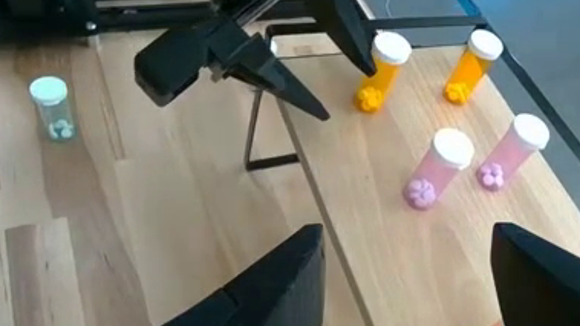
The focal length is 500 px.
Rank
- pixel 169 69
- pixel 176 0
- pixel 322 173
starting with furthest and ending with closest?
pixel 176 0 → pixel 322 173 → pixel 169 69

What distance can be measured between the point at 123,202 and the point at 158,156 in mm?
57

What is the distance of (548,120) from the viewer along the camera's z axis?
6.143ft

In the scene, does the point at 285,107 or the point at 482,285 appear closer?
the point at 482,285

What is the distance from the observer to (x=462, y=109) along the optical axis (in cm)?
39.6

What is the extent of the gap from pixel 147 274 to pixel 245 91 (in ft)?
0.75

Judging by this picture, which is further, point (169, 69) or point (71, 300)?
point (71, 300)

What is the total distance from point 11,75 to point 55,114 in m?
0.10

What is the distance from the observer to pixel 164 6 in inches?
23.69

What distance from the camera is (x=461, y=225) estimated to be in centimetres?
33.0

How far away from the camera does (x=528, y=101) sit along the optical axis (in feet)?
6.29

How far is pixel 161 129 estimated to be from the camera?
517 mm

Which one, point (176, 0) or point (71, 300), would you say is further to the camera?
point (176, 0)

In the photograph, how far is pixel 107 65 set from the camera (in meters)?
0.55

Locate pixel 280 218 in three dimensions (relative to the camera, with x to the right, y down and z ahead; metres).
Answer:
(-0.007, 0.053, 0.482)

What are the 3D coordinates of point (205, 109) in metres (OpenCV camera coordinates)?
(-0.086, -0.057, 0.542)

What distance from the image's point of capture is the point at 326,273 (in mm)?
458

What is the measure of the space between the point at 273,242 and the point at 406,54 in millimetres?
219

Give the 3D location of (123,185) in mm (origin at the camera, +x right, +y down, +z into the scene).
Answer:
(-148, 21, 476)

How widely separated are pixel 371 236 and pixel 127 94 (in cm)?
33.0

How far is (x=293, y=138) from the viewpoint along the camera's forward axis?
0.36m

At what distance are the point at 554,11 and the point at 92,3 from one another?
8.030ft

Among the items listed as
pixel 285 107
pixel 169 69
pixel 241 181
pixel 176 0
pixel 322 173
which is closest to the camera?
pixel 169 69
